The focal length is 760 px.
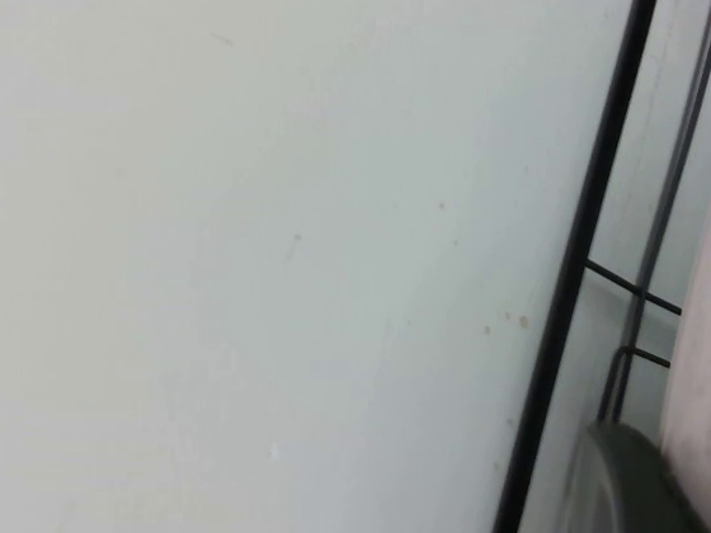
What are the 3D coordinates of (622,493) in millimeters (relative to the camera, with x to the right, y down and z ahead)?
(31, 26, 89)

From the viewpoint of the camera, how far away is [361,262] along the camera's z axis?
0.27 meters

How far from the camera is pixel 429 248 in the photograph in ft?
0.93

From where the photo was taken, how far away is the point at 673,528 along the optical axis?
8.1 centimetres

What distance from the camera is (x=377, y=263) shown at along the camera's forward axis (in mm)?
269

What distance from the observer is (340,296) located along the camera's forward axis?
0.26 m

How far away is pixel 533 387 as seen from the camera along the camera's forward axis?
0.32 meters

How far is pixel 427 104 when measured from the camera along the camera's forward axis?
28.4 cm

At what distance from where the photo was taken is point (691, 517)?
84 mm

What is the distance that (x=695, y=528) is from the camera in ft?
0.27
